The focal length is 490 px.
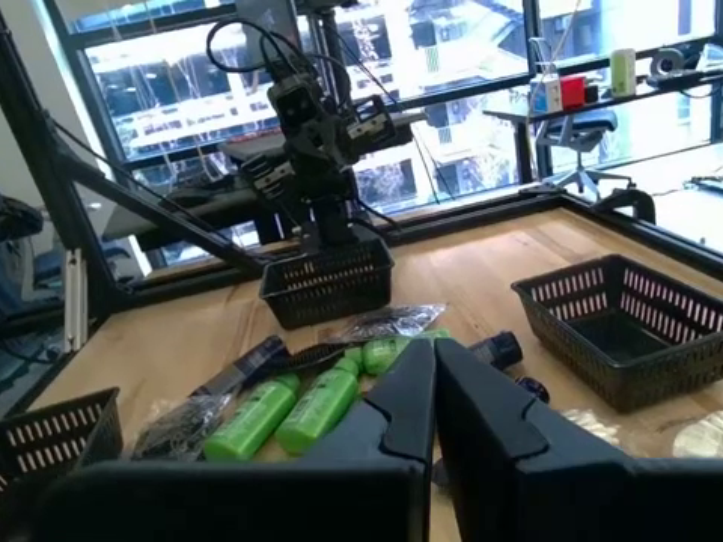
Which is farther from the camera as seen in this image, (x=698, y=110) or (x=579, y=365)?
(x=698, y=110)

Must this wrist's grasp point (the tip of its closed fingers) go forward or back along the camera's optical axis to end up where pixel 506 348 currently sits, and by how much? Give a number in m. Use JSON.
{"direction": "forward", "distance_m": 0.284}

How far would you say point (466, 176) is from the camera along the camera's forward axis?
3.671m

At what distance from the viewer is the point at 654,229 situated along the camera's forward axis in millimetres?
571

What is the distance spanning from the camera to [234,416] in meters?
0.392

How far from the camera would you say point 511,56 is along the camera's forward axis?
3.457 metres

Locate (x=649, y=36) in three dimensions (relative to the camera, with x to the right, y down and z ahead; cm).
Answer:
(210.2, -170.9, 339.4)

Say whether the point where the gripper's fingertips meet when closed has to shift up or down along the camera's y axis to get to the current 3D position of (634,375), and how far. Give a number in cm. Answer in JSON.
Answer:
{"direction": "down", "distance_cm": 5.0}

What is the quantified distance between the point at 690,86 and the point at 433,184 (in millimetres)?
1734

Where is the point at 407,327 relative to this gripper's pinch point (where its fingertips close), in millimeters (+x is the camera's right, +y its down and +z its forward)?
(28, 37, 369)

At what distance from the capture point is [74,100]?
3.213 m

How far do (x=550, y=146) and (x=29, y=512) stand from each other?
3.626 m

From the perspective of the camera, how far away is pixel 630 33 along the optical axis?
3.383 meters

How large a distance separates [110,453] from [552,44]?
3.783 metres

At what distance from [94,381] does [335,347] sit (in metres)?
0.295

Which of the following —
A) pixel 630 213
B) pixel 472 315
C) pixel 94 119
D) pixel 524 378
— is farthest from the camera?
pixel 94 119

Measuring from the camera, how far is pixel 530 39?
10.864 ft

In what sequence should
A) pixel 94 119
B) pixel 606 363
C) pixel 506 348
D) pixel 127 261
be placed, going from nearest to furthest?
pixel 606 363 < pixel 506 348 < pixel 127 261 < pixel 94 119

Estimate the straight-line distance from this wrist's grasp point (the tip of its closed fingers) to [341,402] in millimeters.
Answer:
299

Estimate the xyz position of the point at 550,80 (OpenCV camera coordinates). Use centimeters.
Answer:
(85.9, -86.5, 215.2)

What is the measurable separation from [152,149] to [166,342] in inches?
133.08

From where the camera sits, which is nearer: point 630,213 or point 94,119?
point 630,213

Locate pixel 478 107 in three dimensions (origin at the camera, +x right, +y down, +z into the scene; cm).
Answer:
(86.4, -120.5, 353.8)

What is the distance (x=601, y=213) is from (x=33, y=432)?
0.682 metres

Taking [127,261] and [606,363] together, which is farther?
[127,261]

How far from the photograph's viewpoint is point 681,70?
2334mm

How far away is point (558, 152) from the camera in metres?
3.489
